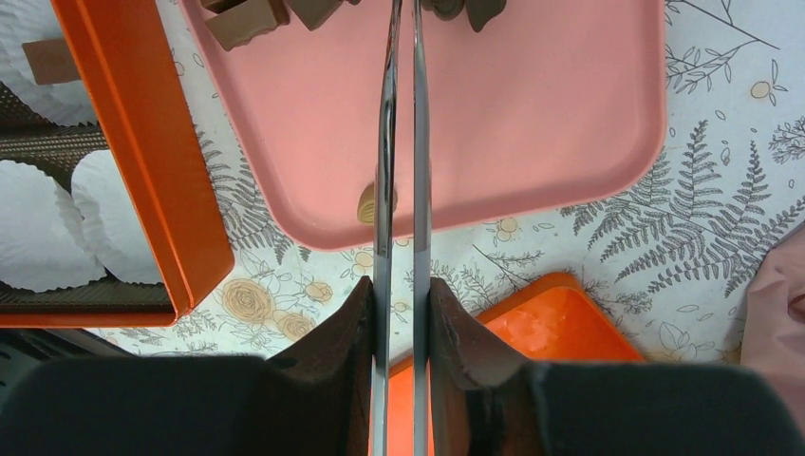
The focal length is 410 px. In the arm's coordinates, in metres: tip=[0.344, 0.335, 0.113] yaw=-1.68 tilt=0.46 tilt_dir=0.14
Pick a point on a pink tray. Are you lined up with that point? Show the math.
Pink tray: pixel (546, 83)
Where the gripper would land: (427, 190)
Error right in the picture ≈ 0.060 m
Error up in the picture ≈ 0.060 m
Picture right, in the arm's axes = (cos(yaw), sin(yaw)) = (cos(-1.68), sin(-1.68)) = (-0.109, -0.994)
Picture up, in the arm's axes = (-sin(yaw), cos(yaw)) = (0.994, -0.109)
Move = error right × picture right + error up × picture up = 0.060 × (-0.109, -0.994) + 0.060 × (0.994, -0.109) = (0.053, -0.066) m
New position = tip + move = (0.344, 0.335) + (0.053, -0.066) = (0.397, 0.269) m
Length of the move = √(0.053² + (-0.066)²) = 0.085 m
Lined up (within 0.02 m)? 0.085 ≥ 0.02, so no
